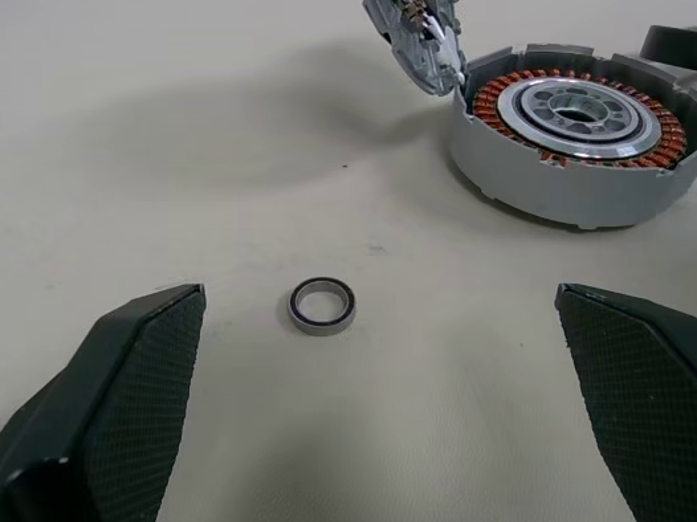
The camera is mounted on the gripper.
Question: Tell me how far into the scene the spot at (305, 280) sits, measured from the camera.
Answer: roughly 16.0 cm

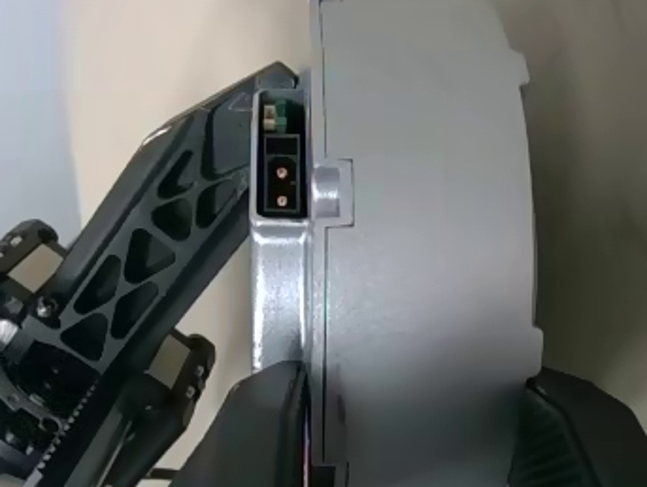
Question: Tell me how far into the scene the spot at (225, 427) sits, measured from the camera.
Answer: roughly 7.4 cm

